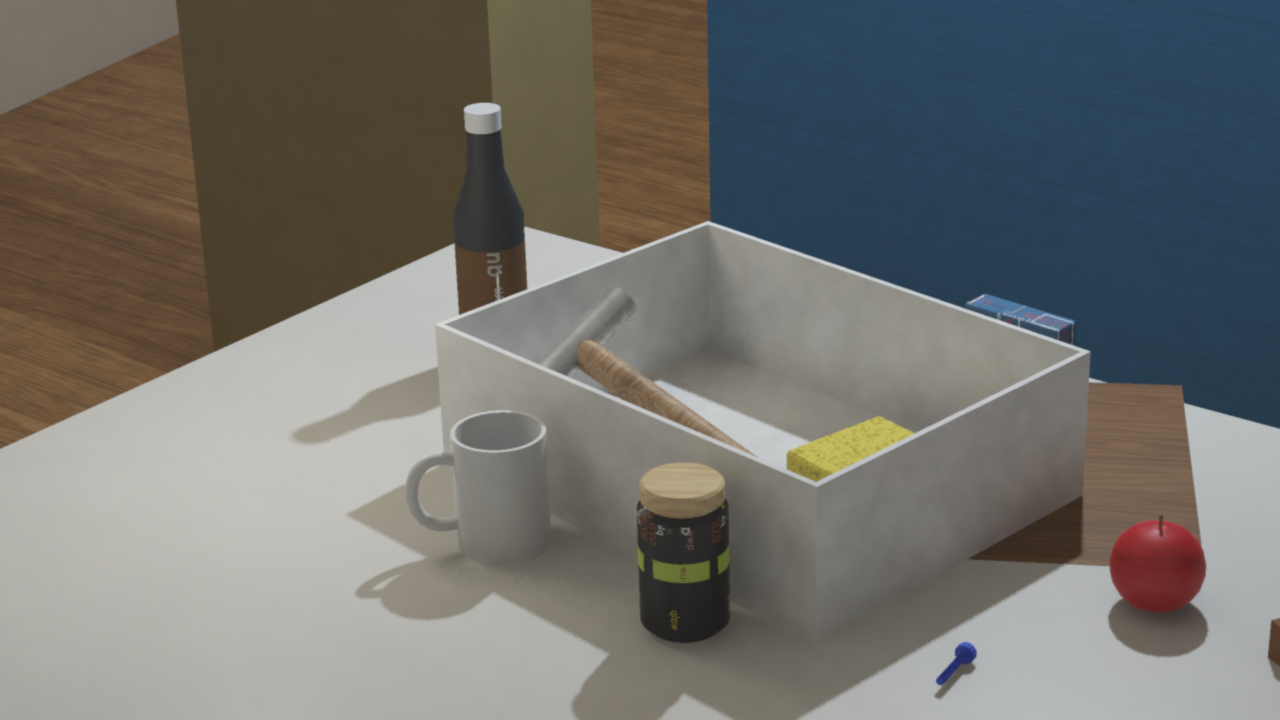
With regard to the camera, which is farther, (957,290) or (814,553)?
(957,290)

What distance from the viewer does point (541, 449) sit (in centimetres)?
176.1

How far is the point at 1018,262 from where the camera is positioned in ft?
8.15

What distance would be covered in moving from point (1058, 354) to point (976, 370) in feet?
0.28

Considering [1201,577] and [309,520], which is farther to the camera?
[309,520]

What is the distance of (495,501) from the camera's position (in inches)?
69.10

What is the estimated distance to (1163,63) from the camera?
90.70 inches

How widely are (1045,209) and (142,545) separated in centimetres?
104.0

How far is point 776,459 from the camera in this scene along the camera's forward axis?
191.4 cm

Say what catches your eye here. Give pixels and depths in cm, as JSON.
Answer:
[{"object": "bolt", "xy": [962, 656], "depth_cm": 162.5}, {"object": "mug", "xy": [493, 488], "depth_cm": 175.1}]

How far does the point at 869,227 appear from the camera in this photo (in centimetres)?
259.0

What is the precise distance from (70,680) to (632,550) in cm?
41.2

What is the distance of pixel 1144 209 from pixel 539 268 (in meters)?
0.59

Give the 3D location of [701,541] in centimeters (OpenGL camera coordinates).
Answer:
(4.1, -12.2, -163.3)

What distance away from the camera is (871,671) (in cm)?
162.9

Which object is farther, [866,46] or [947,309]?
[866,46]

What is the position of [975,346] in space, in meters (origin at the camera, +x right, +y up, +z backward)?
(0.260, 0.010, -1.879)

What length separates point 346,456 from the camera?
6.389 ft
